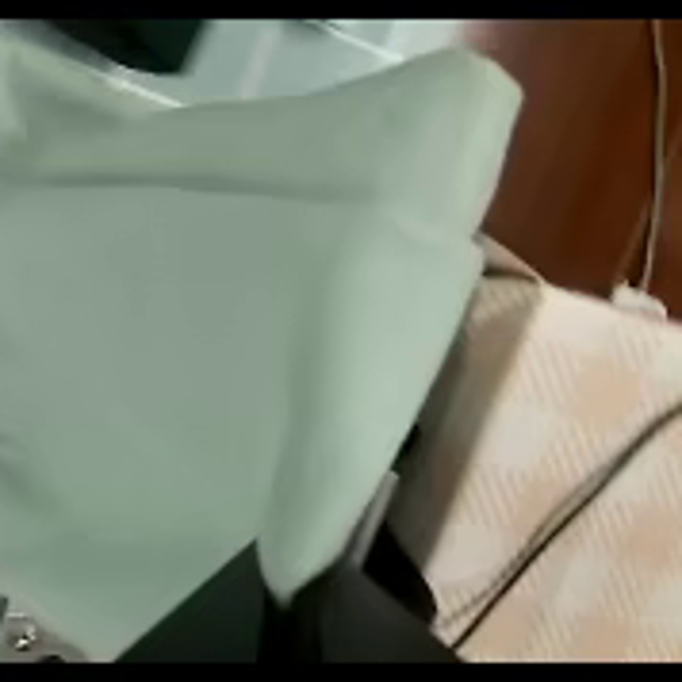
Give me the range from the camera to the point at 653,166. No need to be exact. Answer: 46 centimetres.
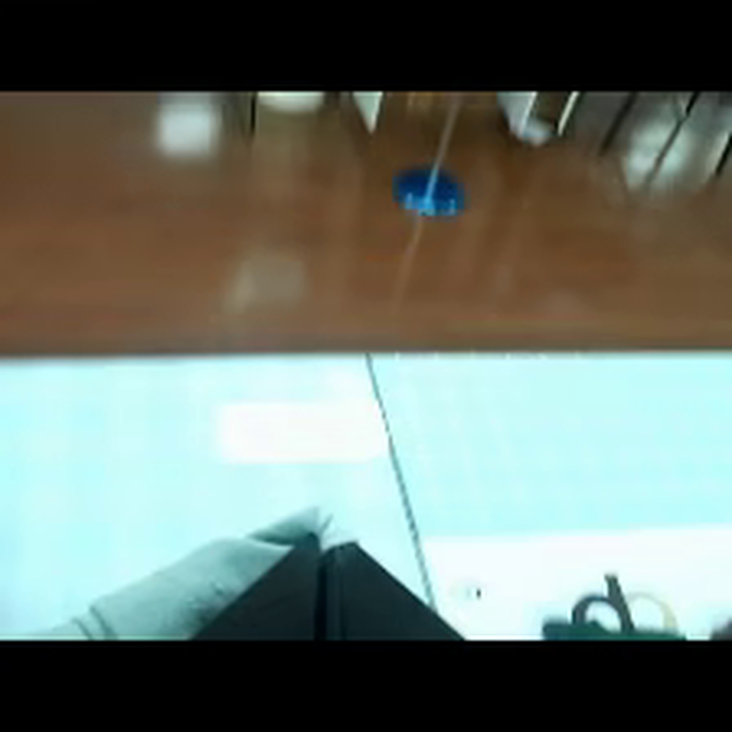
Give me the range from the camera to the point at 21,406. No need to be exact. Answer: 79 centimetres.
